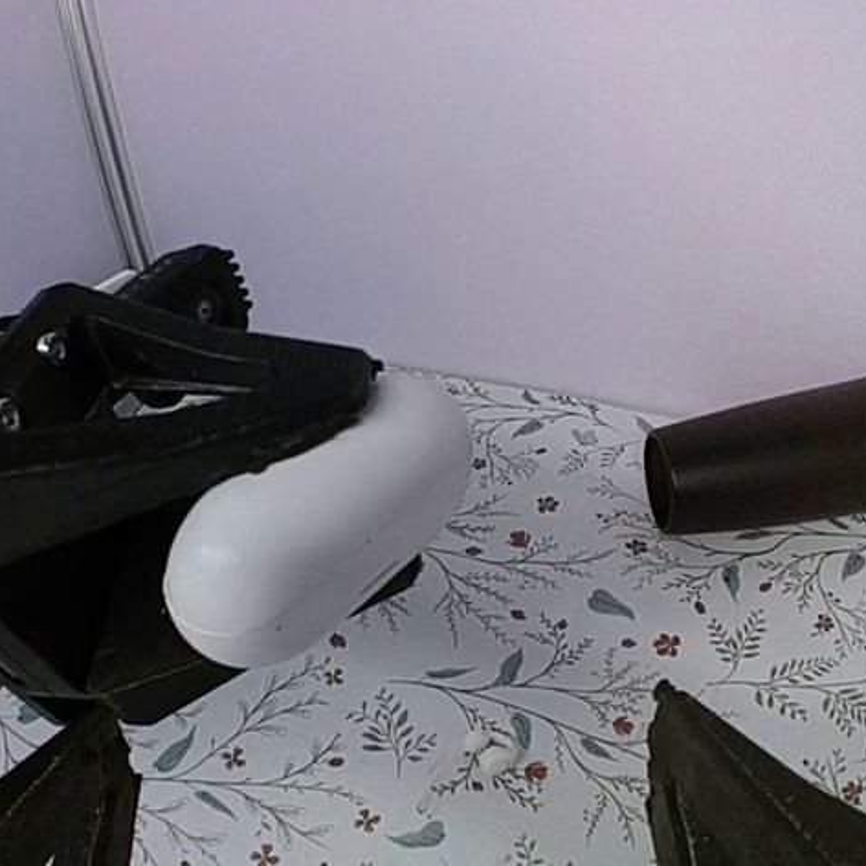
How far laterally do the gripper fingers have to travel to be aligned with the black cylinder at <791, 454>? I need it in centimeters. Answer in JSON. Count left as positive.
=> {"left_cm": -25.9}
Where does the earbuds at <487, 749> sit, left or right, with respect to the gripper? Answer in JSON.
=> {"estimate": "right"}
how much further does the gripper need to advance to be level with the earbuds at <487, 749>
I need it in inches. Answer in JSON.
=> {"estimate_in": 4.9}
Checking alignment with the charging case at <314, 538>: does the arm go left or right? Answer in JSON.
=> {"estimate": "left"}
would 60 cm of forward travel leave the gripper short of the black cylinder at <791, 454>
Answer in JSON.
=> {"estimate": false}
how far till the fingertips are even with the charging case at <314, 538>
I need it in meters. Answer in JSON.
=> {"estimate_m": 0.012}
